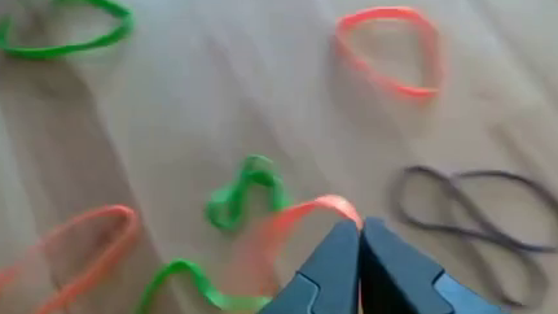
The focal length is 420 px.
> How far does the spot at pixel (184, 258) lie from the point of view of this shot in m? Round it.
The spot at pixel (184, 258) sits about 0.19m away.
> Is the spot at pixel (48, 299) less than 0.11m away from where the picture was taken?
No
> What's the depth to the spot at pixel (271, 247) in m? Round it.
0.19m, roughly.
